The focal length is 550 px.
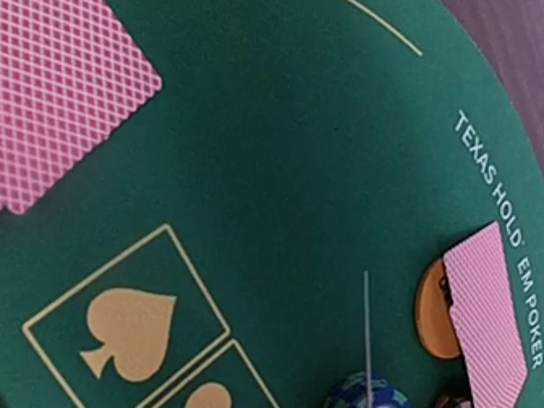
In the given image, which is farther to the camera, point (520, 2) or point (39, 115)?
point (520, 2)

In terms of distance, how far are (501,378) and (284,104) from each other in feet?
0.594

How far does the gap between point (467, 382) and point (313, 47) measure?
0.176m

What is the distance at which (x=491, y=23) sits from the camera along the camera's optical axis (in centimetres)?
28.4

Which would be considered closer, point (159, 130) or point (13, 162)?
point (13, 162)

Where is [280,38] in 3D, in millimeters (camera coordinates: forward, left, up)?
(198, -2, 61)

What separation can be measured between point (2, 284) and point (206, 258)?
0.066 metres

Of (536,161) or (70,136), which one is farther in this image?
(536,161)

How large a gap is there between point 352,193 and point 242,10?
0.082 metres

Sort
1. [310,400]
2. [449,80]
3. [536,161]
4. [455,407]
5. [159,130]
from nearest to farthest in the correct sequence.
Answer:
1. [159,130]
2. [310,400]
3. [455,407]
4. [449,80]
5. [536,161]

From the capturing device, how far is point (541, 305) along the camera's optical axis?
0.300 meters

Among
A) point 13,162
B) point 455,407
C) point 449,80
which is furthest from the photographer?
point 449,80

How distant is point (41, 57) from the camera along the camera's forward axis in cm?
14.5

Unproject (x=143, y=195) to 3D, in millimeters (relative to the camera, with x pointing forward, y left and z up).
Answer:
(166, 40, 3)

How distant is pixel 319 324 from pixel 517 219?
150mm

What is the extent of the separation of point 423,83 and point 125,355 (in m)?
0.174

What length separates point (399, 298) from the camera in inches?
8.98

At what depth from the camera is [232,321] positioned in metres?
0.182

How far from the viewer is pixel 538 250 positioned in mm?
299

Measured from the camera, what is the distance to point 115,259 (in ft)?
0.525

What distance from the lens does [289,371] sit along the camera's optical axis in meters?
0.194

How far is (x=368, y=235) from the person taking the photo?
218 millimetres

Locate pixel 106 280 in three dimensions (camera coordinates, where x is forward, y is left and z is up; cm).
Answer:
(15.8, 5.0, -2.2)
